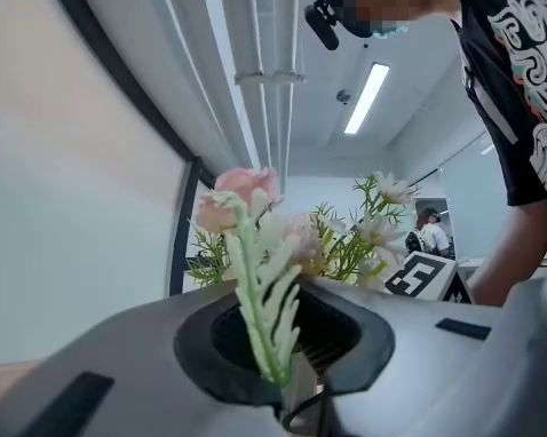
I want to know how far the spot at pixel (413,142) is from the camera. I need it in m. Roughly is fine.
Its depth is about 2.76m.
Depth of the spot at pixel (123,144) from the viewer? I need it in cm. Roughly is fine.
70cm, roughly.
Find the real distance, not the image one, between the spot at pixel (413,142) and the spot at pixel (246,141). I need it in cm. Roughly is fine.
About 352cm.
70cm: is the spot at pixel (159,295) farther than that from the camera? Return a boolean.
True
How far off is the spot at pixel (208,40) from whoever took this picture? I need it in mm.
Its depth is about 599mm.
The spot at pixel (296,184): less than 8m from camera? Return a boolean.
True
